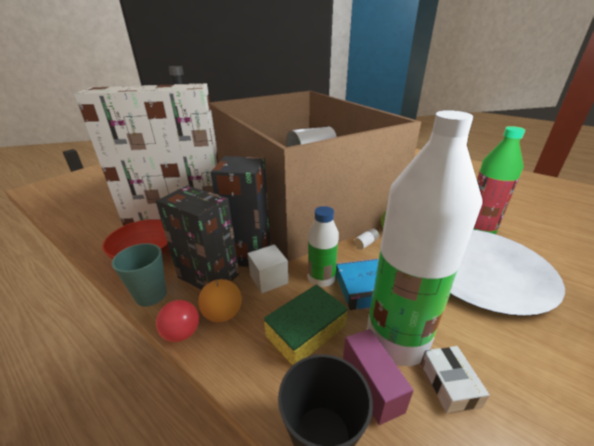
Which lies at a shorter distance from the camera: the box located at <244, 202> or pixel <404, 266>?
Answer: pixel <404, 266>
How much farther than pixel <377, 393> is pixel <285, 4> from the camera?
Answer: 0.581m
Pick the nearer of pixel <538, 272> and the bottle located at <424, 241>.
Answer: the bottle located at <424, 241>
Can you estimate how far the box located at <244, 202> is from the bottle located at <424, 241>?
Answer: 0.294m
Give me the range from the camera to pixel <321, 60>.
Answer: 1.015m
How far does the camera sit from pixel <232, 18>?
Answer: 0.912m
